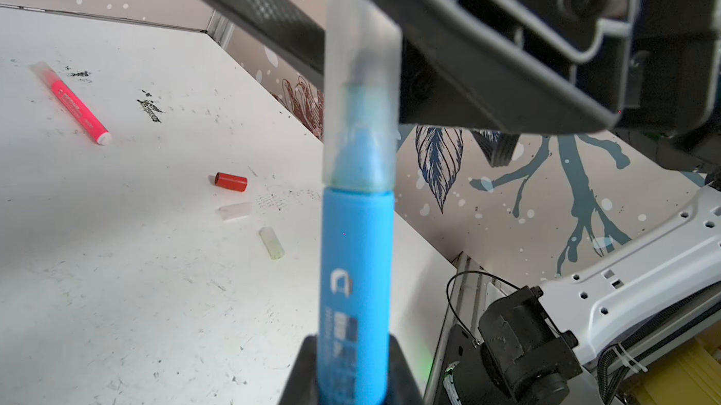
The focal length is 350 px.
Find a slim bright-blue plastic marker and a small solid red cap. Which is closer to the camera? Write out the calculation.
Slim bright-blue plastic marker: pixel (365, 327), depth: about 6.4 cm
Small solid red cap: pixel (231, 181), depth: about 44.9 cm
Depths: 6.4 < 44.9
Closer: slim bright-blue plastic marker
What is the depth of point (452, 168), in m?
0.67
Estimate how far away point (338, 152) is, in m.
0.07
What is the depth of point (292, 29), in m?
0.08
